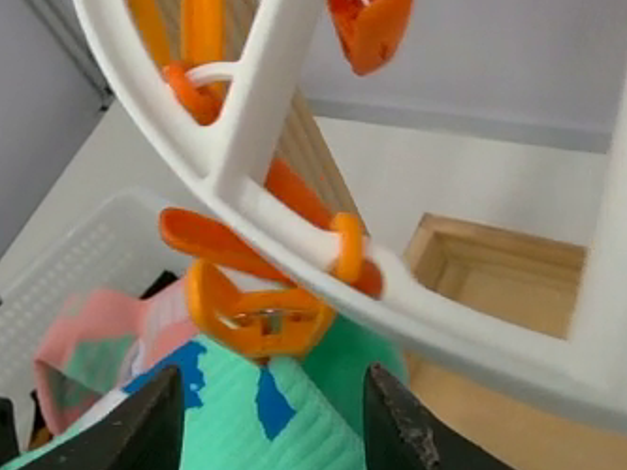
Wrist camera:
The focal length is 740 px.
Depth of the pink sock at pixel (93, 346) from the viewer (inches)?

Around 23.1 in

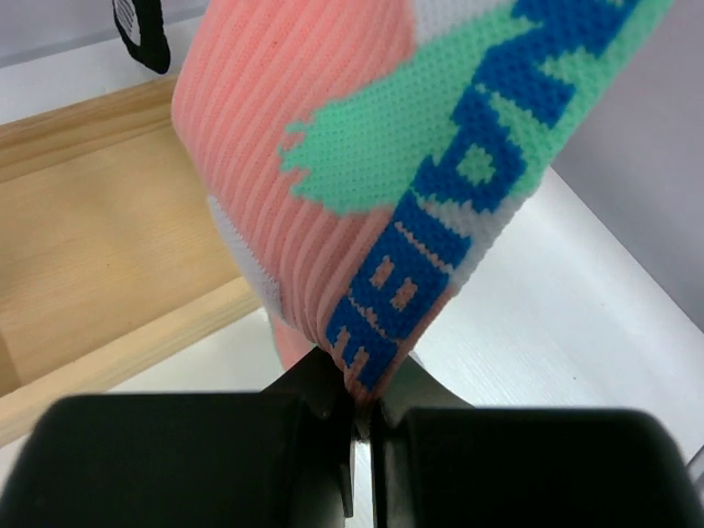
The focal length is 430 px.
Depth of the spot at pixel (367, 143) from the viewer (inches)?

Around 3.1 in

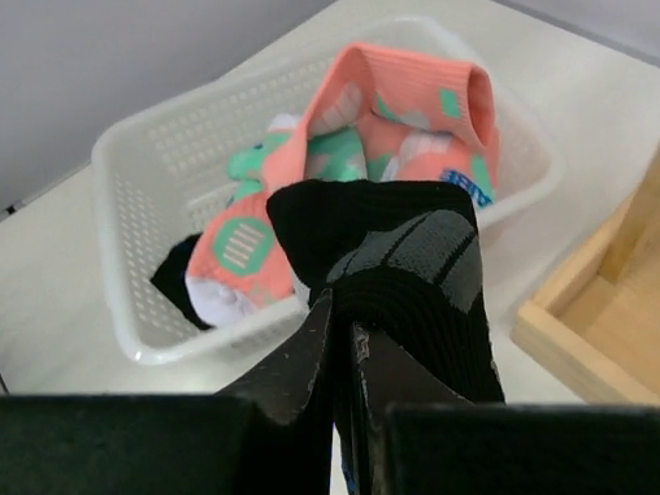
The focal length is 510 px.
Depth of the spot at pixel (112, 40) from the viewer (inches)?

Around 24.6 in

